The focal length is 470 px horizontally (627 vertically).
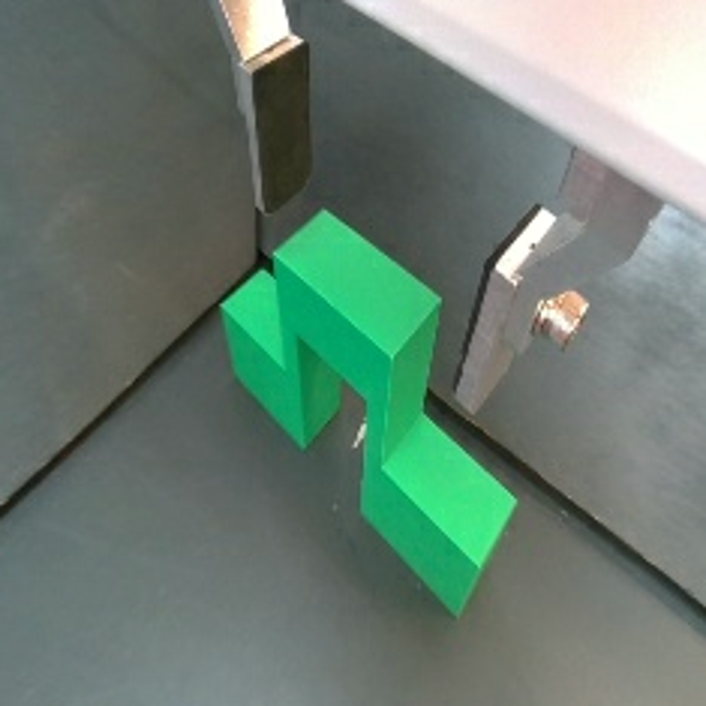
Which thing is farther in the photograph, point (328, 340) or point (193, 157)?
point (193, 157)

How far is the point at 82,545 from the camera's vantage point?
228mm

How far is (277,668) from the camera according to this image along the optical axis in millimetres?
204

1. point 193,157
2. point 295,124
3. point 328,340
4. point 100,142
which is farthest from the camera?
point 193,157

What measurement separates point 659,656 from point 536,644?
0.181 feet

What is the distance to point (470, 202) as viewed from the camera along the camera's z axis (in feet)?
0.87

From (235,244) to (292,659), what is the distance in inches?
7.72

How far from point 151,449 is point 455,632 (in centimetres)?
17.4

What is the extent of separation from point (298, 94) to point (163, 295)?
0.16m

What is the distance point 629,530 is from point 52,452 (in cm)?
29.4

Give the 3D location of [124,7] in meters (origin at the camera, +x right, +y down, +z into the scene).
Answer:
(-0.134, -0.152, 0.273)

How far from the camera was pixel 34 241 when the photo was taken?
24.2 centimetres

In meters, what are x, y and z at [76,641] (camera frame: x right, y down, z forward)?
(-0.125, 0.098, 0.206)

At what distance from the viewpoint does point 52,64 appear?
0.821ft

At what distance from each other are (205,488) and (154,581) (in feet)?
0.14

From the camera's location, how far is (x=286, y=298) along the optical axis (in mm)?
198

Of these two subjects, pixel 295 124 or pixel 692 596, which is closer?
pixel 295 124

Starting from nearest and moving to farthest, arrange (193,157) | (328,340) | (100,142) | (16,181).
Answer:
(328,340), (16,181), (100,142), (193,157)

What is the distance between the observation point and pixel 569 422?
240mm

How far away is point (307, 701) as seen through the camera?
198 millimetres

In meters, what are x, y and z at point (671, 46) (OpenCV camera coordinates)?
(0.040, -0.029, 0.060)

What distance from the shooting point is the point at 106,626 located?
21.0 centimetres

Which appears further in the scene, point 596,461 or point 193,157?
point 193,157
